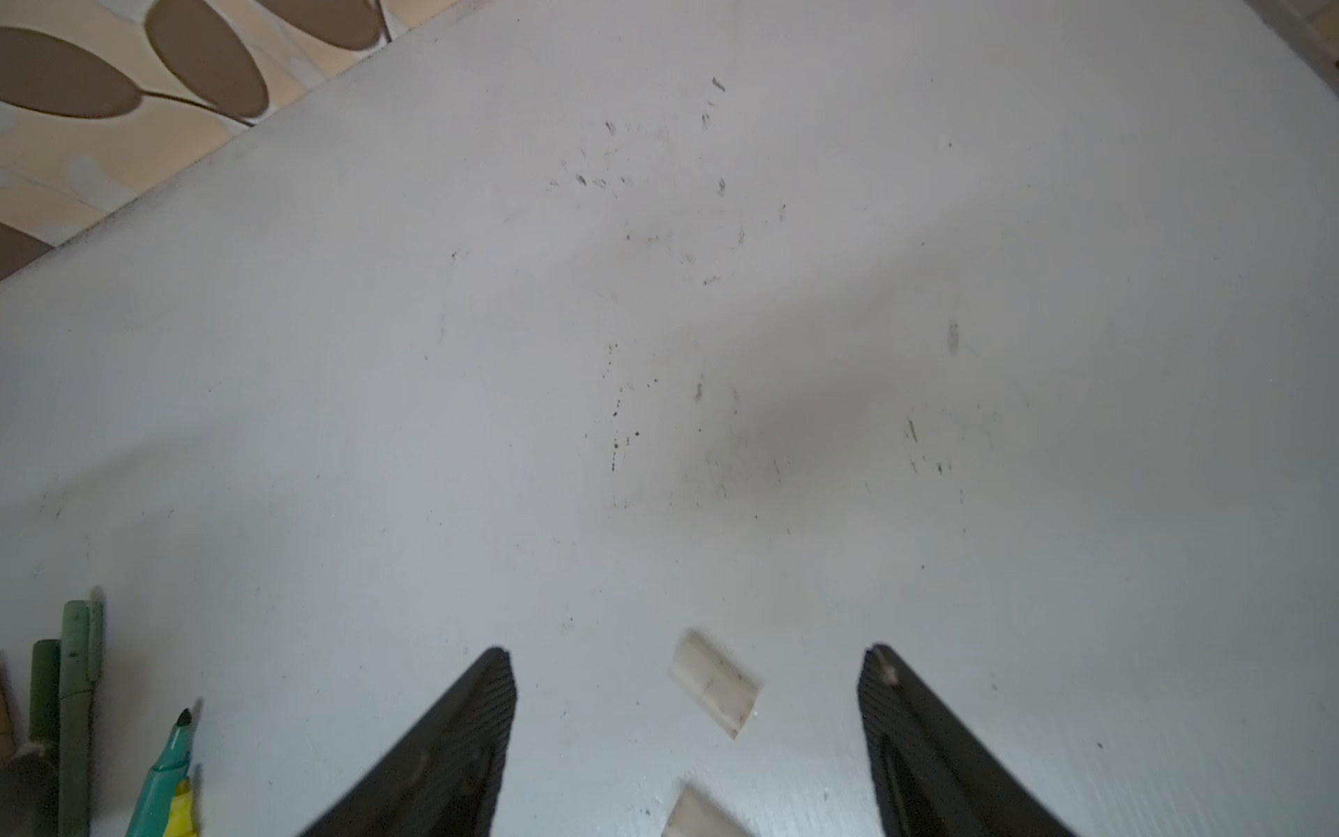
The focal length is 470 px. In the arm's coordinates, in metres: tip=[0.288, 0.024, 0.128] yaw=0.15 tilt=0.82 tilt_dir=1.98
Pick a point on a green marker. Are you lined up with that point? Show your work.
Green marker: pixel (169, 768)
Going straight down, the gripper lands at: (754, 618)
Offset right in the picture ≈ -0.324 m
Offset up in the picture ≈ -0.074 m
Picture right, in the arm's axes = (cos(yaw), sin(yaw)) = (cos(0.15), sin(0.15)) = (0.989, 0.149)
Picture up, in the arm's axes = (-sin(yaw), cos(yaw)) = (-0.149, 0.989)
Move = offset right · picture right + offset up · picture up = -0.324 · (0.989, 0.149) + (-0.074) · (-0.149, 0.989) = (-0.309, -0.121) m
Target = tip + move = (0.288, 0.024) + (-0.309, -0.121) = (-0.021, -0.097) m
Length of the move = √((-0.309)² + (-0.121)²) = 0.332 m
Lined up (within 0.02 m)? 0.332 ≥ 0.02, so no
